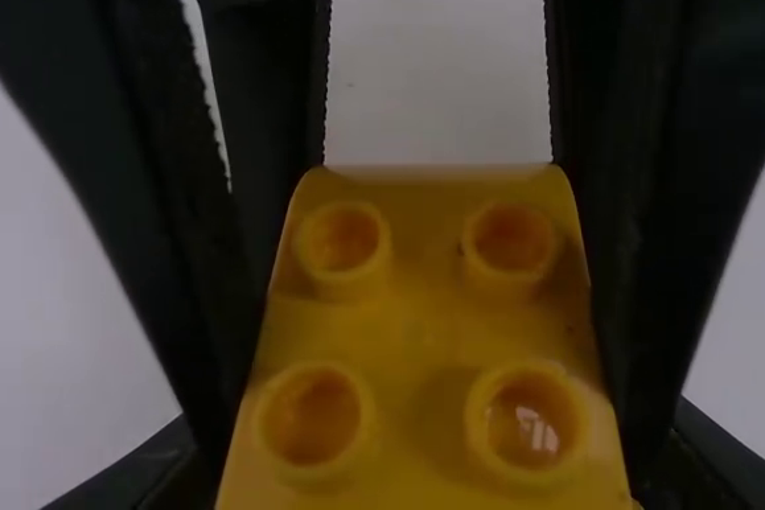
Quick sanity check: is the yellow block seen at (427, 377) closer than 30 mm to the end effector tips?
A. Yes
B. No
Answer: B
